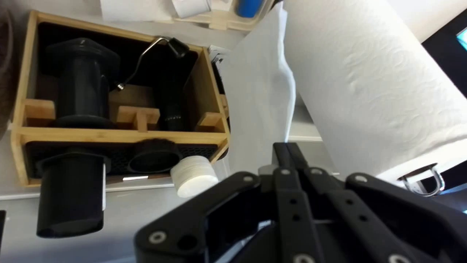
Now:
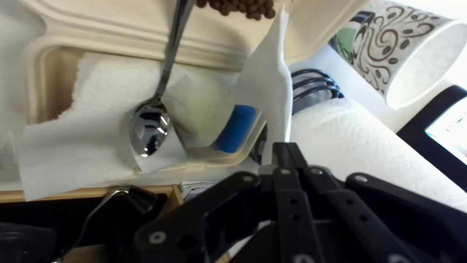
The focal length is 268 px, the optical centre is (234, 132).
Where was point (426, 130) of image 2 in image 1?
[458, 36]
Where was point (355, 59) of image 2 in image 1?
out of view
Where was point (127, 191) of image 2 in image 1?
[168, 40]
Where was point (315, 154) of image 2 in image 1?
[310, 16]
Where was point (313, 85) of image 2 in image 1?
out of view
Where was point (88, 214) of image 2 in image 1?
[141, 54]
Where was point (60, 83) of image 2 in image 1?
out of view
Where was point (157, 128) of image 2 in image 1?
out of view
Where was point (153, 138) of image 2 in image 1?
out of view
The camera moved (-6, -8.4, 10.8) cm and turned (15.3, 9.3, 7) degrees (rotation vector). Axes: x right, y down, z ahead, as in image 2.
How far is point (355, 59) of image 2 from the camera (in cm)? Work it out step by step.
Same point in image 1: out of view, so can't triangulate
Depth by eye ≈ 26.3 cm
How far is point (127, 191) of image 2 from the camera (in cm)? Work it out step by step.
Same point in image 1: (168, 40)
Lens distortion: small
Without the rotation = (168, 40) rotated by (-15.3, -9.3, -7) degrees = (117, 123)
Disparity in y = 123 - 191 = -68 px
Pixels from centre = 123 - 132 = -9 px
Depth = (focal length × move down - pixels from centre × move ahead) / disparity = (268 × (-8.4) - (-9) × 10.8) / (-68) = (-2251.2 - (-97.2)) / (-68) = -2154 / (-68) = 31.7 cm
